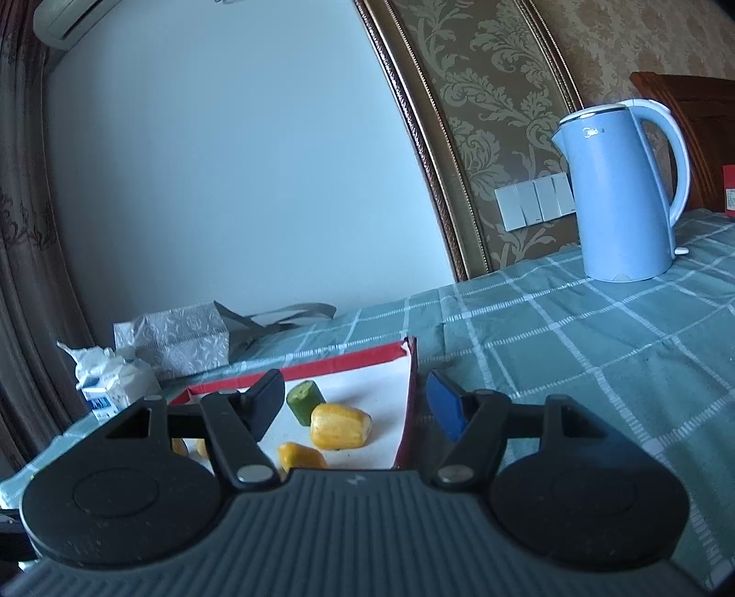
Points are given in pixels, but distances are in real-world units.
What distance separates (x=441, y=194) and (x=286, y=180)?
1.186 ft

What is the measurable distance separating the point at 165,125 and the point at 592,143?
99.8 cm

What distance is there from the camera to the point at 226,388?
1.329ft

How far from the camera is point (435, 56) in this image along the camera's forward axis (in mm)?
576

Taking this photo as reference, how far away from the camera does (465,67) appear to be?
0.572 meters

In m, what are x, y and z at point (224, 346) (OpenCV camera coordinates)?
(-0.227, 0.095, 0.560)

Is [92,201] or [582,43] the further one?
[92,201]

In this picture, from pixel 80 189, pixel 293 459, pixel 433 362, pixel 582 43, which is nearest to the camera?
pixel 293 459

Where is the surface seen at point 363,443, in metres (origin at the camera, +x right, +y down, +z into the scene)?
(0.006, 0.119, 0.252)

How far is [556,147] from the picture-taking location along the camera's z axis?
58.1 cm

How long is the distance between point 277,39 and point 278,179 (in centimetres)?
38.0

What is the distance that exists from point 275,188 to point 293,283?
0.235m

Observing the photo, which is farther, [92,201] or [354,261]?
[92,201]

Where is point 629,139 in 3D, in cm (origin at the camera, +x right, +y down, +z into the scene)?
(34.6, -19.3, 29.4)

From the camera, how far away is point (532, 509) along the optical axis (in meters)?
0.042

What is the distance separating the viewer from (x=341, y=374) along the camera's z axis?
0.367 metres

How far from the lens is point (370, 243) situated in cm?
76.8

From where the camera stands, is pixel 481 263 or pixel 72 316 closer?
pixel 481 263

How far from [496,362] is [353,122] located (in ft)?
2.018

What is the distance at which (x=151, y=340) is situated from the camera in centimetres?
57.4

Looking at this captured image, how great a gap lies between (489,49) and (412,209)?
41.3 cm

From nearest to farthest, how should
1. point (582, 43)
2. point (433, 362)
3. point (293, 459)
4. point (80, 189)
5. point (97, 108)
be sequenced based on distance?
point (293, 459) < point (433, 362) < point (582, 43) < point (97, 108) < point (80, 189)

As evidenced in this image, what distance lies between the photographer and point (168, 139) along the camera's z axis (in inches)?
31.07
